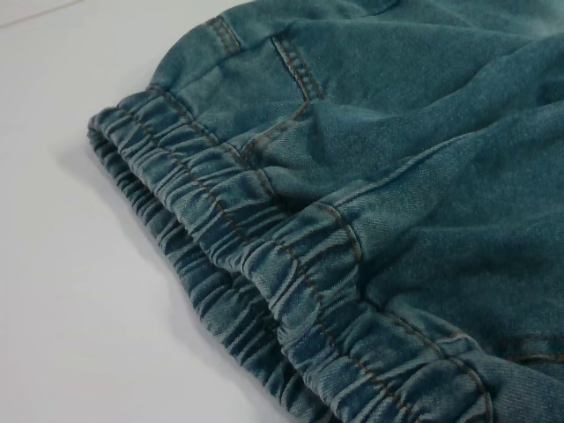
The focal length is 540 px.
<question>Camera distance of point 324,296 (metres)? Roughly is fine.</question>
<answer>0.20 metres.</answer>
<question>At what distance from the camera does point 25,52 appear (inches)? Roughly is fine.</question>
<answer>13 inches.</answer>
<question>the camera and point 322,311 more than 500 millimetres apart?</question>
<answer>No.</answer>
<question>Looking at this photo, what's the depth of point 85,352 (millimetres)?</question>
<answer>210 millimetres.</answer>
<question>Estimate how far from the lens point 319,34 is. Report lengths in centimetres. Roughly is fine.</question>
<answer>31 centimetres.</answer>
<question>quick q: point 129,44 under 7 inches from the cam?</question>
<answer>No.</answer>
